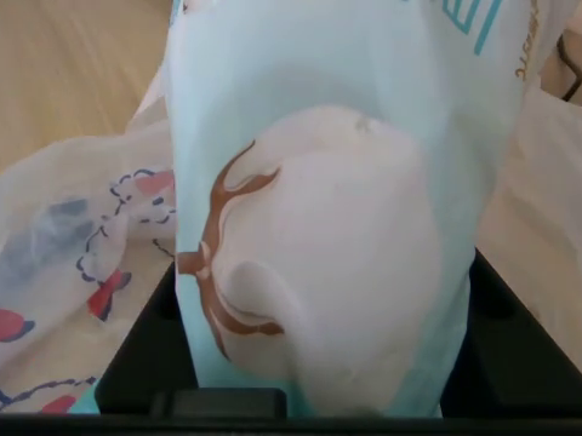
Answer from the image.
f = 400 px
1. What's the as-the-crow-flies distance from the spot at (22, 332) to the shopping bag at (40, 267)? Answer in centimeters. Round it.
It's about 3 centimeters.
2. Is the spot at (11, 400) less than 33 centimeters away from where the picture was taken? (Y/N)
Y
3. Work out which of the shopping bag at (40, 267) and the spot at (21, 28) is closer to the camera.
The shopping bag at (40, 267) is nearer the lens.
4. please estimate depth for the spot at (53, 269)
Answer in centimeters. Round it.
About 18 centimeters from the camera.
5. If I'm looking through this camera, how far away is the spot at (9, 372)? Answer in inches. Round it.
Around 7 inches.
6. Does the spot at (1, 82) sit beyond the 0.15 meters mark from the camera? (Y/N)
Y
